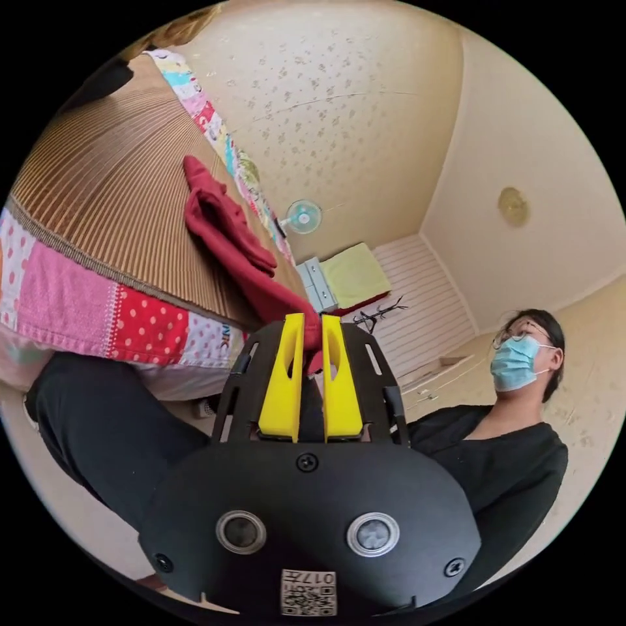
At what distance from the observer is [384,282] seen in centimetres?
309.6

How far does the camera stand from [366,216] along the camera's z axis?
2.711 m

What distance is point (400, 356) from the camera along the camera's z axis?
3.222 m

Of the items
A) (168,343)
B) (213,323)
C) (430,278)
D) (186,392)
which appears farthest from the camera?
(430,278)

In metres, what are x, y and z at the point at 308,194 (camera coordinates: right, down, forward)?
(-0.080, -1.606, 2.040)

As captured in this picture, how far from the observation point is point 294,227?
2.089 metres

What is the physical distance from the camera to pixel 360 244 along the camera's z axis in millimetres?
3260

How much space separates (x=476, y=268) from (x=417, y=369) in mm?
2147

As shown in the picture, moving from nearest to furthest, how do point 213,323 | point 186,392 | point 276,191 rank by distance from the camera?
point 213,323 → point 186,392 → point 276,191

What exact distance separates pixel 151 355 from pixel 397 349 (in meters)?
3.577

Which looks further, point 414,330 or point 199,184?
point 414,330

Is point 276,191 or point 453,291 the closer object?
point 276,191

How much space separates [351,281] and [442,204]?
2231 mm

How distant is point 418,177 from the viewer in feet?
6.722

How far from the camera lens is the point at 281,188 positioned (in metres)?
1.824

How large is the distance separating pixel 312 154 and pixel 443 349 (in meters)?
3.818

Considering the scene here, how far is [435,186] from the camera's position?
2.243 meters

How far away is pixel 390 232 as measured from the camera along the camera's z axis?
3.264m

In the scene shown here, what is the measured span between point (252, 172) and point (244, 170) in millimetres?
113

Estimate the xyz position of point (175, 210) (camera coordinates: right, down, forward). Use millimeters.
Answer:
(-307, -242, 291)

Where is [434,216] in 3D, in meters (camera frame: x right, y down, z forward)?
(2.297, -1.980, 2.759)

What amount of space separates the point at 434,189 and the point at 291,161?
2.538 m

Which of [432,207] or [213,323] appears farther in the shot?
[432,207]
